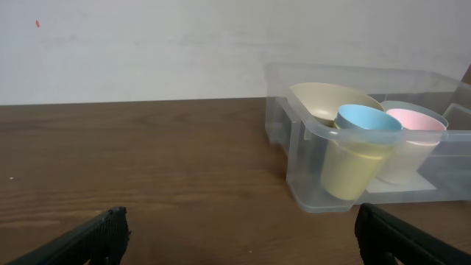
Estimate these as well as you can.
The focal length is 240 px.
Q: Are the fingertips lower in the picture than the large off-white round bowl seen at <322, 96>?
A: Yes.
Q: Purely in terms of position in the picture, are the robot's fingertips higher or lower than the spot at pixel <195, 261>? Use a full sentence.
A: The robot's fingertips are higher in the picture.
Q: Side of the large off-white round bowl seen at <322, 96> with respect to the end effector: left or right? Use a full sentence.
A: The large off-white round bowl seen at <322, 96> is positioned to the gripper's right.
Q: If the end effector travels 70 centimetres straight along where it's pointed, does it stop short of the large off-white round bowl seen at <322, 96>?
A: no
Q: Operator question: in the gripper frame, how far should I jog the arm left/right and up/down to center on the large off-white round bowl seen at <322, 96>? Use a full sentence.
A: The alignment correction needed for the large off-white round bowl seen at <322, 96> in the gripper's own frame is 17.0 centimetres to the right and 7.2 centimetres down.
